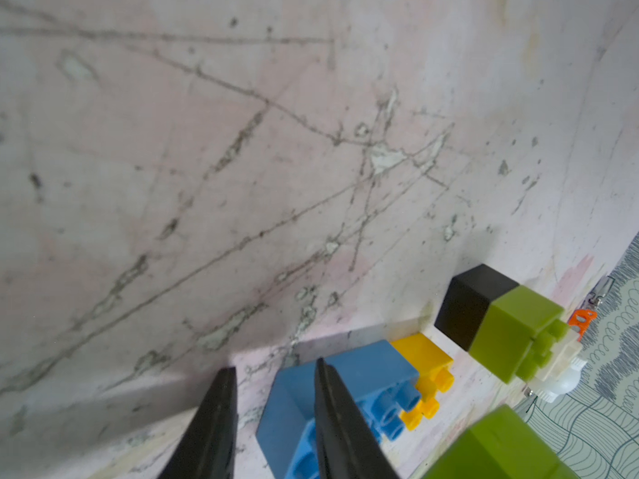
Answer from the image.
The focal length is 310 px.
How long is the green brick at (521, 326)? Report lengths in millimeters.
42 millimeters or so.

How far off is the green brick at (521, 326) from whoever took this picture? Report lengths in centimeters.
The camera is 13.3 centimeters from the green brick at (521, 326).

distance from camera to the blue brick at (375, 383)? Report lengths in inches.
Roughly 4.4 inches from the viewpoint.

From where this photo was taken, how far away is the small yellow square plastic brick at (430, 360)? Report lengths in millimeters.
About 142 millimeters.

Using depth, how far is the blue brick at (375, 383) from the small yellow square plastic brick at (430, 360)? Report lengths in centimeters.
Estimated: 4.6 centimeters.

